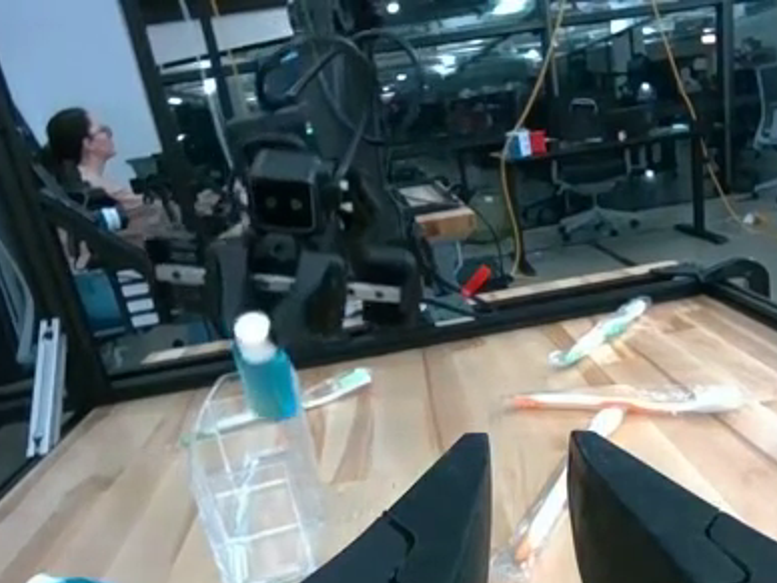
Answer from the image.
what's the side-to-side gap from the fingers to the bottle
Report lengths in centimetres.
About 13.5 centimeters to the left.
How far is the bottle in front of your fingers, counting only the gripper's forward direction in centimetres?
The bottle: 24.4 centimeters.
